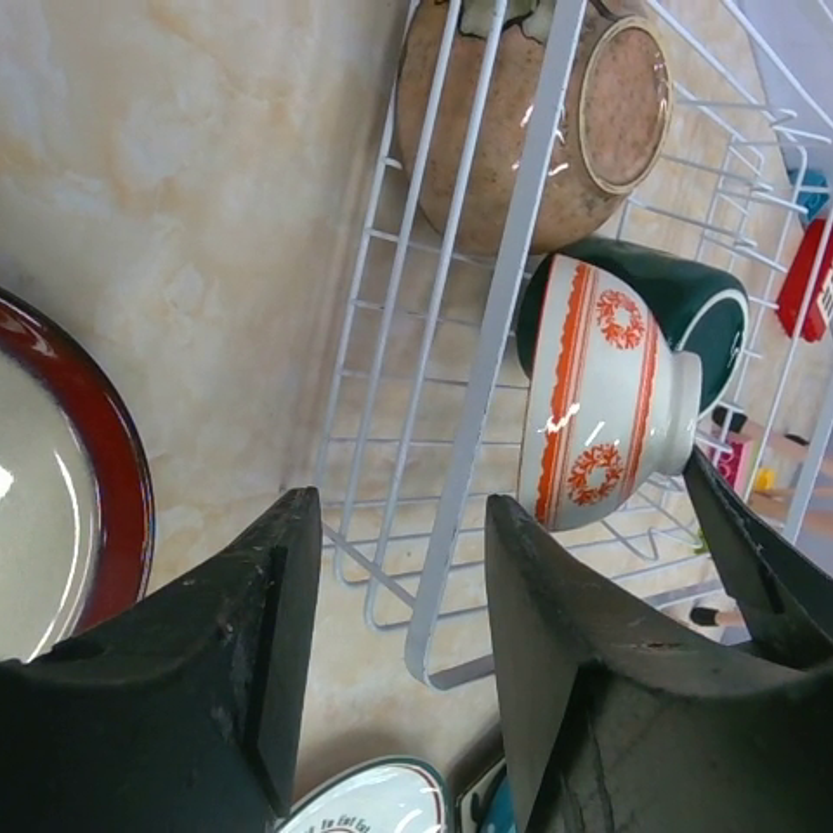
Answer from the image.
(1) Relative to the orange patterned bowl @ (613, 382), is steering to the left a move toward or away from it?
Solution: away from
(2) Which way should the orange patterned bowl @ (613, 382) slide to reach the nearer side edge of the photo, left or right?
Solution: right
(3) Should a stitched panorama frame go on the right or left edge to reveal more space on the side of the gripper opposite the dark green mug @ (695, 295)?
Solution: left
